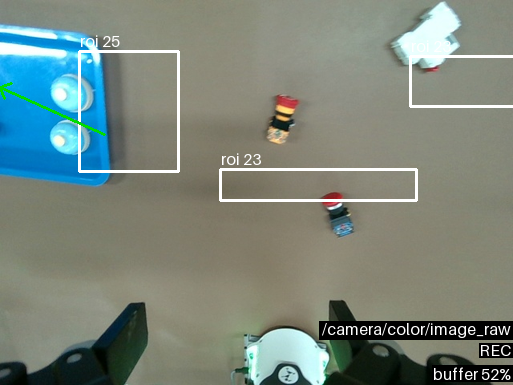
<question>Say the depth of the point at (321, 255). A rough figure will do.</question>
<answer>The image puts the point at (321, 255) at a depth of 623 millimeters.</answer>
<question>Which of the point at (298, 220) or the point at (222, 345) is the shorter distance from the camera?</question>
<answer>Between the point at (298, 220) and the point at (222, 345), the lens is nearest to the point at (298, 220).</answer>
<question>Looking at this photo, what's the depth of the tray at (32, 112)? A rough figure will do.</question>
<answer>The camera is separated from the tray at (32, 112) by 582 millimeters.</answer>
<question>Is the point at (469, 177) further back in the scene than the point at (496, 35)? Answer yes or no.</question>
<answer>yes</answer>
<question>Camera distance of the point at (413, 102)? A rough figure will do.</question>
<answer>In camera coordinates, the point at (413, 102) has a depth of 508 millimeters.</answer>
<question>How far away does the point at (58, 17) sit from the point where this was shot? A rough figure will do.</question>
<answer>From where the picture was taken, the point at (58, 17) is about 520 millimeters away.</answer>
